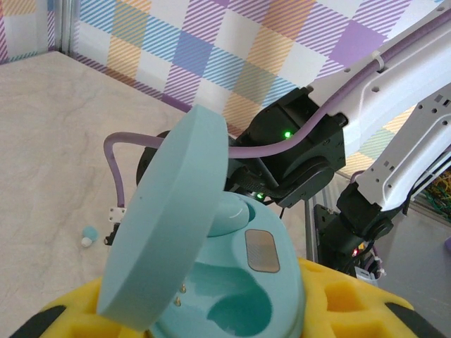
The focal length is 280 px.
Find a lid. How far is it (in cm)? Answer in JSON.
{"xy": [165, 227], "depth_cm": 4.9}
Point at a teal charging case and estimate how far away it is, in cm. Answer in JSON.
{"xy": [202, 264], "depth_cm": 7.1}
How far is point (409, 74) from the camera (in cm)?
22.1
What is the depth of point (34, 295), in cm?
29.0
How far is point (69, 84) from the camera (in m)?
0.61
